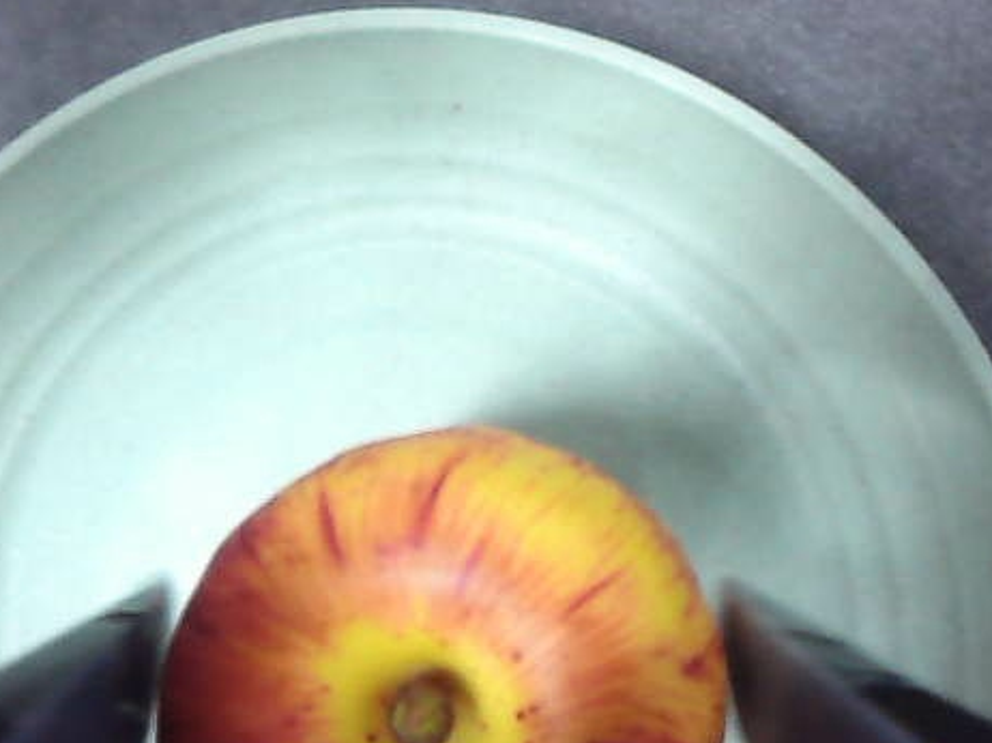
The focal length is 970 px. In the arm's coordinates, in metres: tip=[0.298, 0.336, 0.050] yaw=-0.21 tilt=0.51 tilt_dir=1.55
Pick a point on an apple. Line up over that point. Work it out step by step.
Apple: at (454, 649)
Going straight down, the gripper lands at: (447, 607)
Offset right in the image ≈ 0.005 m
Offset up in the image ≈ -0.002 m
Image right, in the arm's axes = (cos(yaw), sin(yaw)) = (cos(-0.21), sin(-0.21)) = (0.978, -0.208)
Image up, in the arm's axes = (-sin(yaw), cos(yaw)) = (0.208, 0.978)
Move = offset right × image right + offset up × image up = 0.005 × (0.978, -0.208) + (-0.002) × (0.208, 0.978) = (0.004, -0.003) m
Target = tip + move = (0.298, 0.336) + (0.004, -0.003) = (0.302, 0.333) m
Distance to move = √(0.004² + (-0.003)²) = 0.005 m
Lined up before moving (within 0.02 m)? 0.005 < 0.02, so yes
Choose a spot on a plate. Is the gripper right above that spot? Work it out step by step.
Plate: at (318, 235)
Going straight down, the gripper lands at: (447, 607)
Offset right in the image ≈ -0.027 m
Offset up in the image ≈ 0.064 m
Image right, in the arm's axes = (cos(yaw), sin(yaw)) = (cos(-0.21), sin(-0.21)) = (0.978, -0.208)
Image up, in the arm's axes = (-sin(yaw), cos(yaw)) = (0.208, 0.978)
Move = offset right × image right + offset up × image up = -0.027 × (0.978, -0.208) + 0.064 × (0.208, 0.978) = (-0.013, 0.068) m
Target = tip + move = (0.298, 0.336) + (-0.013, 0.068) = (0.285, 0.404) m
Distance to move = √((-0.013)² + 0.068²) = 0.069 m
Lined up (within 0.02 m)? 0.069 ≥ 0.02, so no
